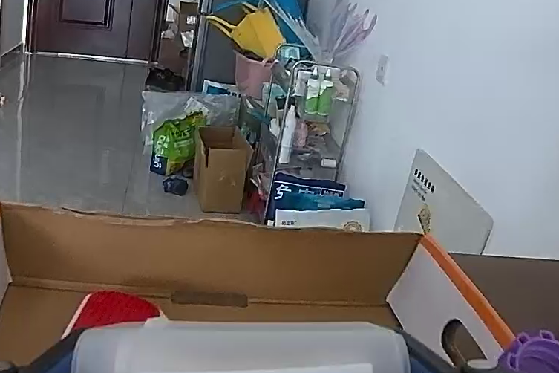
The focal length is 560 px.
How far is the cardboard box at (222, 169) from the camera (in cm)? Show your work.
Physical size ≈ 21.9 cm
Endpoints: (195, 168), (248, 171)
Size in the image = √((248 - 195)² + (171 - 168)²) = 53 px
Distance from the camera = focal length · physical size / size in the image = 560 · 21.9 / 53 = 231.4 cm
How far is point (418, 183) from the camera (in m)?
1.399
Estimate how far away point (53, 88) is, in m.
3.562
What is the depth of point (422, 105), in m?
1.464
